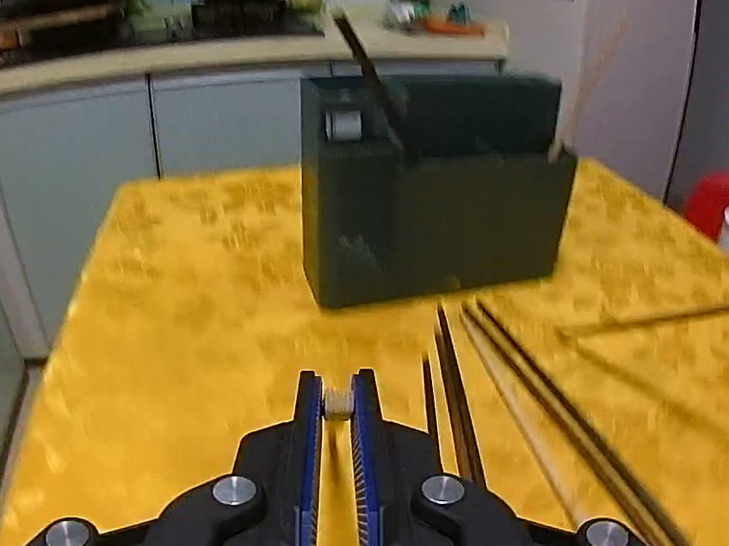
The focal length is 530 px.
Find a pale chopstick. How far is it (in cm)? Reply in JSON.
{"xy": [728, 307], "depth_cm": 38.6}
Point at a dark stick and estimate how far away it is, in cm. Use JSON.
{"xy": [599, 455], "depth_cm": 26.7}
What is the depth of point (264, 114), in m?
1.031
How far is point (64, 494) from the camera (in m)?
0.242
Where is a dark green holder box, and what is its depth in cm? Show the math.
Position in the image: (475, 211)
Edges: (437, 77), (441, 292)
Apparent size = √((441 - 437)² + (292 - 77)²) = 215 px
Physical size ≈ 16.4 cm
Distance = focal length × physical size / apparent size = 530 × 16.4 / 215 = 40.4 cm
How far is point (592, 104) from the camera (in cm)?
86.8
